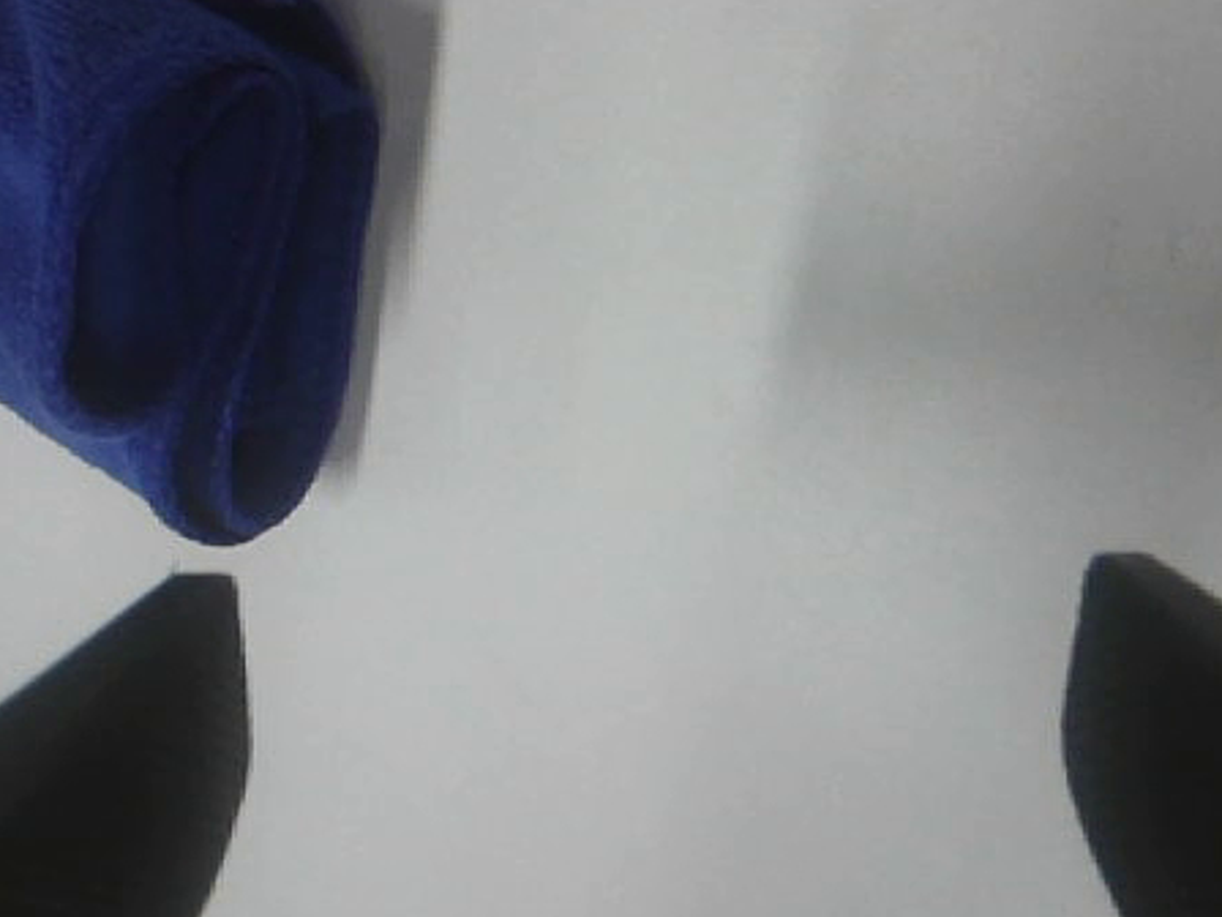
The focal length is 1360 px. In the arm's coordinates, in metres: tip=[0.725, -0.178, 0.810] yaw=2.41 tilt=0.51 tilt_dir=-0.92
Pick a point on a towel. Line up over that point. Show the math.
Towel: pixel (75, 118)
Where the gripper would land: (871, 446)
Error right in the image ≈ -0.091 m
Error up in the image ≈ 0.039 m
Image right, in the arm's axes = (cos(yaw), sin(yaw)) = (cos(2.41), sin(2.41)) = (-0.744, 0.668)
Image up, in the arm's axes = (-sin(yaw), cos(yaw)) = (-0.668, -0.744)
Move = error right × image right + error up × image up = -0.091 × (-0.744, 0.668) + 0.039 × (-0.668, -0.744) = (0.042, -0.090) m
Target = tip + move = (0.725, -0.178) + (0.042, -0.090) = (0.767, -0.268) m
Distance to move = √(0.042² + (-0.090)²) = 0.099 m
Lined up to begin with (within 0.02 m)? 0.099 ≥ 0.02, so no
